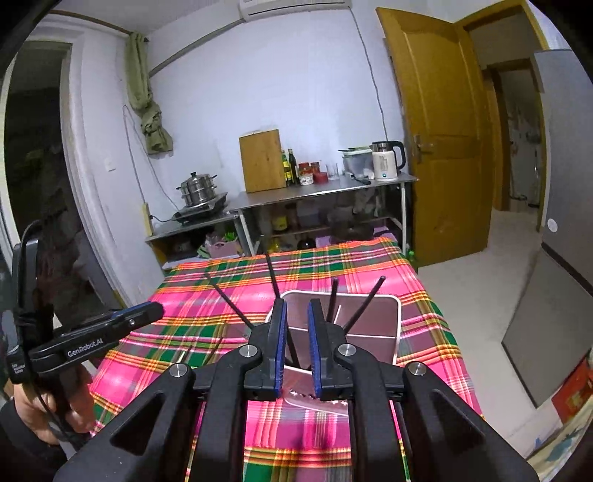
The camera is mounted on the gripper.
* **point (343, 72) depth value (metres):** 1.29
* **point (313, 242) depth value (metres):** 1.68
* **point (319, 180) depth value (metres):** 1.53
